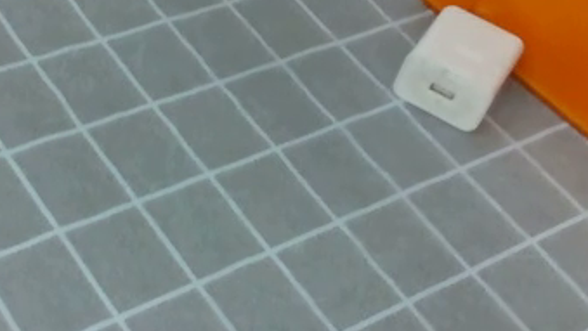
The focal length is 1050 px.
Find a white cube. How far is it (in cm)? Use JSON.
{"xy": [451, 77], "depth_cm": 52.8}
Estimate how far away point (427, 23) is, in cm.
58.9
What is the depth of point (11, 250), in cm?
44.4
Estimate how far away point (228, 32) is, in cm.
55.5
